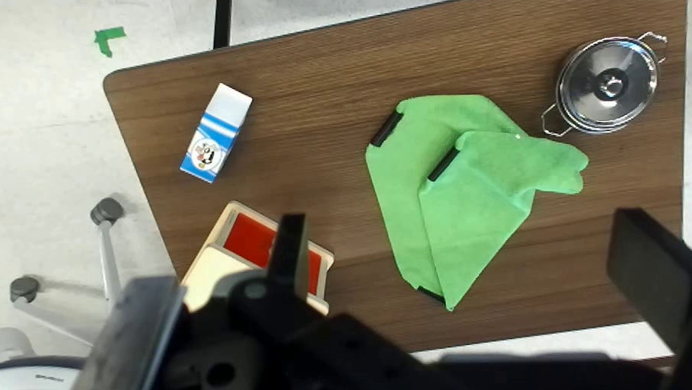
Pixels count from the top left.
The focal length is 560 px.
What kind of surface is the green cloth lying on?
It is lying on a brown table with a wood-grain top.

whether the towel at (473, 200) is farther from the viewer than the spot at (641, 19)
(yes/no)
yes

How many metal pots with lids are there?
There is one metal pot with a lid.

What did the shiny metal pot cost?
I can't tell what the pot cost from a photo.

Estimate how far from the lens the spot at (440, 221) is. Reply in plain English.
The camera sees the spot at (440, 221) at a depth of 674 mm.

